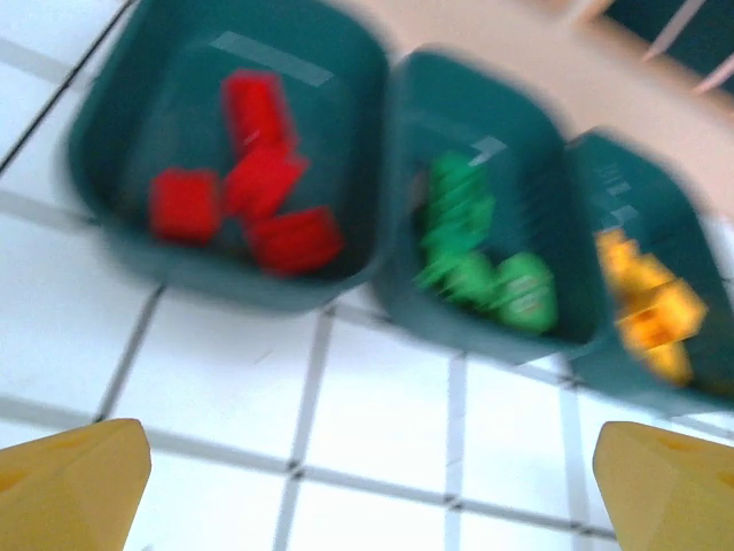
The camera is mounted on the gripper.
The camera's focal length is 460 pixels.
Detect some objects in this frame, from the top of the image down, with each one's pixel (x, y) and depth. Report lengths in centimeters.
1. dark green plastic bin: [439, 102], 39.3 cm
2. dark green plastic bin: [155, 105], 29.7 cm
3. red block: [256, 108], 30.9 cm
4. green toy: [455, 185], 31.1 cm
5. dark green plastic bin: [622, 187], 45.4 cm
6. red block: [255, 189], 27.0 cm
7. red block: [184, 206], 26.3 cm
8. green toy: [481, 212], 31.0 cm
9. green toy: [455, 237], 29.7 cm
10. red block: [307, 240], 28.2 cm
11. yellow block: [617, 255], 37.4 cm
12. green toy: [442, 261], 30.6 cm
13. yellow block: [646, 273], 39.5 cm
14. green toy: [473, 281], 30.9 cm
15. green toy: [526, 300], 32.2 cm
16. yellow block: [682, 312], 33.5 cm
17. yellow block: [641, 331], 34.8 cm
18. yellow block: [670, 361], 38.2 cm

